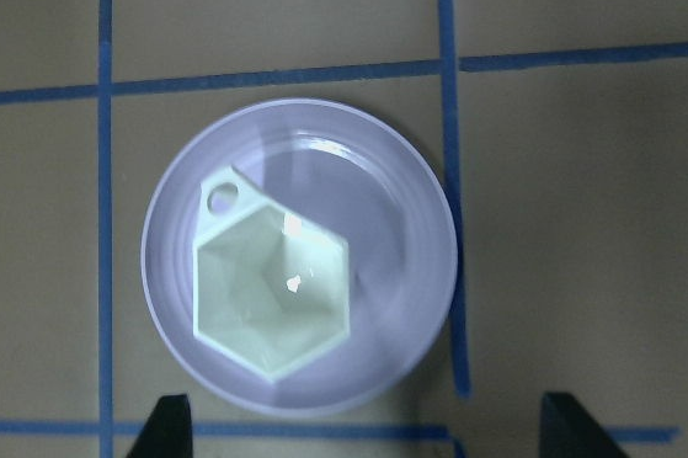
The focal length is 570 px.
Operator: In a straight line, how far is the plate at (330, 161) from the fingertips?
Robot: 9.1 in.
